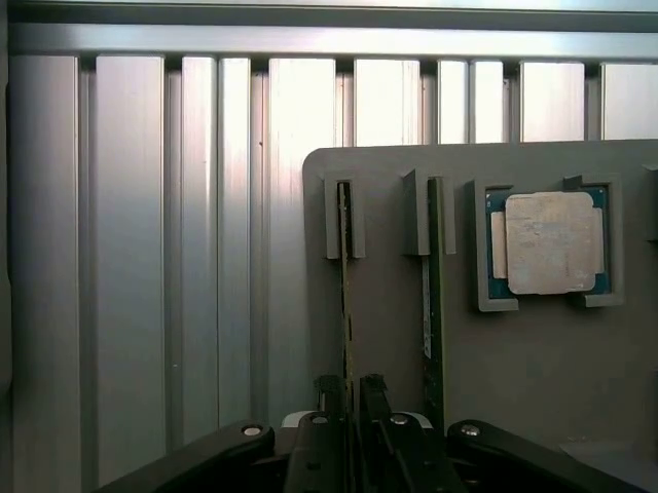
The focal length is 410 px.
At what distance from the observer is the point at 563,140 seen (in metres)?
0.191

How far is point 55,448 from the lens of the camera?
0.611ft

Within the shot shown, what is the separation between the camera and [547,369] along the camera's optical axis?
0.185 metres

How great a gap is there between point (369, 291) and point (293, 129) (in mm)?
83

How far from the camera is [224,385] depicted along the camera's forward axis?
0.189 meters

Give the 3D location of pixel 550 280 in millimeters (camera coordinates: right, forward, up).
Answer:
(95, 171, -12)

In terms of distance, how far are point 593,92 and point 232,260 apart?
192 mm

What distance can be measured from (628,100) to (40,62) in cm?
27.9

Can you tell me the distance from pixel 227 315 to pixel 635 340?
7.49 inches

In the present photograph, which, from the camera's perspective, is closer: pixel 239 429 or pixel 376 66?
pixel 239 429

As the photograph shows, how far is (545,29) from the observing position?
194 millimetres

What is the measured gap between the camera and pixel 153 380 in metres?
0.187

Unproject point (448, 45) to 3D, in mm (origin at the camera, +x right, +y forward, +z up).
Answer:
(58, 192, 98)

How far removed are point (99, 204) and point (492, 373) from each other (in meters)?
0.198

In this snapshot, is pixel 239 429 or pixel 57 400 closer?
pixel 239 429

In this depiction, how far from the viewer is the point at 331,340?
7.23 inches

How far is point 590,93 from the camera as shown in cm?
19.5

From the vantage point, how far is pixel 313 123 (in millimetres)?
190

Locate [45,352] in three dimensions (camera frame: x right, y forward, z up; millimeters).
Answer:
(-131, 186, -47)

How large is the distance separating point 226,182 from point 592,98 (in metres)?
0.182
